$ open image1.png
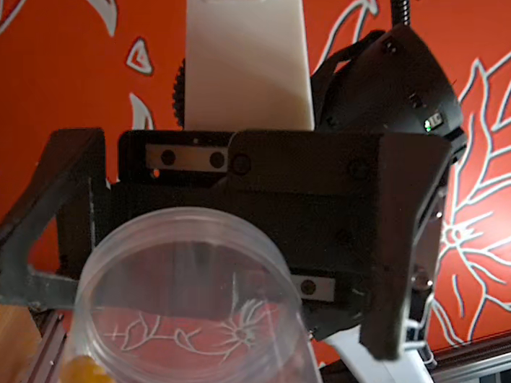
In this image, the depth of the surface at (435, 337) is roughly 84.6 cm.
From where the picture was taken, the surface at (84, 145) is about 17.2 cm away.
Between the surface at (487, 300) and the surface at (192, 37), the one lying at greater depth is the surface at (487, 300).
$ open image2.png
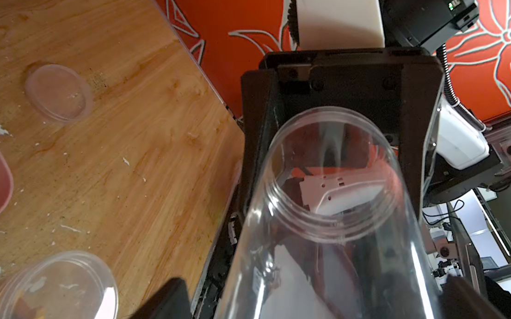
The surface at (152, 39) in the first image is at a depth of 67.0 cm.
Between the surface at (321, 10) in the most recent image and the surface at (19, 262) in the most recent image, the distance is 32.7 cm.
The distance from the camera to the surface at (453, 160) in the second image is 40.1 cm.
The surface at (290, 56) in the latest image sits 17.8 cm from the camera.
